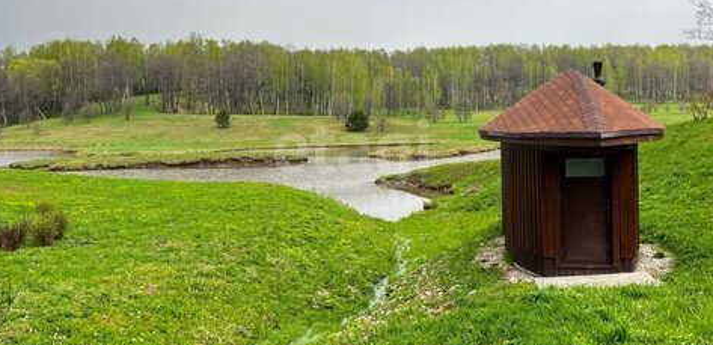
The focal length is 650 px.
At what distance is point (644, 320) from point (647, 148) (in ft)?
70.7

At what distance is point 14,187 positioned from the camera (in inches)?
1277

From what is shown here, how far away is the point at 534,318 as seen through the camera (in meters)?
9.10

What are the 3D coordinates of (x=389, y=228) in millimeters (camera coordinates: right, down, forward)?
(1270, 2142, 24878)

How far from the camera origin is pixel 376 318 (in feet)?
39.7

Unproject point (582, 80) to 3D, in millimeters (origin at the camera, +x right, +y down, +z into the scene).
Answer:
(4495, -1825, 13015)

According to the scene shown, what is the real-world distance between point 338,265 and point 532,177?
21.0 feet

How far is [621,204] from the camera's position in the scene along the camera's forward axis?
12690 mm

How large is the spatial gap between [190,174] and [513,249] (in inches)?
1583

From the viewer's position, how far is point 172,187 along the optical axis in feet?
113

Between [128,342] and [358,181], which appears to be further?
[358,181]

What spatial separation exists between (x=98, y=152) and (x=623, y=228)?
66550mm

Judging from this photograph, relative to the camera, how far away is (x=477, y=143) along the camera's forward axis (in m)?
71.5

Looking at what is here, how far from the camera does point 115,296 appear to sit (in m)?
12.6

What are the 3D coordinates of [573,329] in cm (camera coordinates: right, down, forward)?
(280, 202, 835)

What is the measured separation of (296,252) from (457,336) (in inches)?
345

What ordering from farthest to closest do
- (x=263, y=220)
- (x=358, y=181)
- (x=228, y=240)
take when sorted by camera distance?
1. (x=358, y=181)
2. (x=263, y=220)
3. (x=228, y=240)

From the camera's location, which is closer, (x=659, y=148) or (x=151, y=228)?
(x=151, y=228)

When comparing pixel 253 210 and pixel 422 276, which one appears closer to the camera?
pixel 422 276

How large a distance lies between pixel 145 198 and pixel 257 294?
654 inches

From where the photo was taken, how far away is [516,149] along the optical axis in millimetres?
13790

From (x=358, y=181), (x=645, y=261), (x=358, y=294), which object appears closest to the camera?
(x=645, y=261)

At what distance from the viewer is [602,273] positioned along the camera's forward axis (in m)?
12.4
